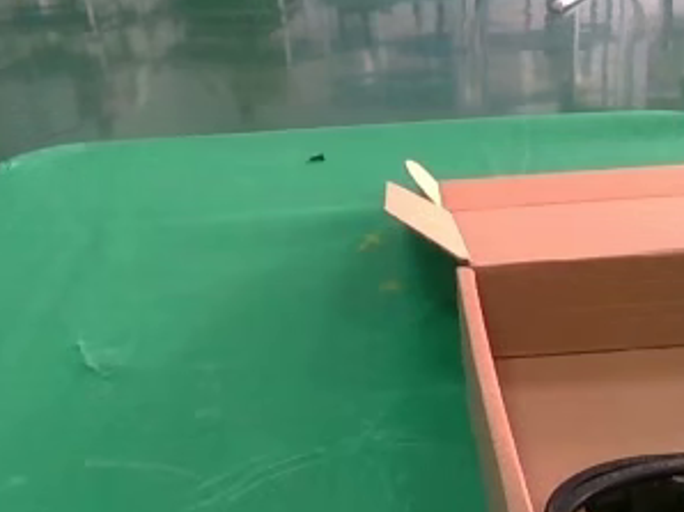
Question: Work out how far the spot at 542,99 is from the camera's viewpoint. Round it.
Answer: Roughly 280 cm.

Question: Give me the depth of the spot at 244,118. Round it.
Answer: Roughly 289 cm.

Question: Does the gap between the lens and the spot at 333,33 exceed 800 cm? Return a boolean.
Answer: False

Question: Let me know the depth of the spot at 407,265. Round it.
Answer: Roughly 56 cm.

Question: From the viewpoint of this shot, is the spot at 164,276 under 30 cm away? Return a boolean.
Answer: False

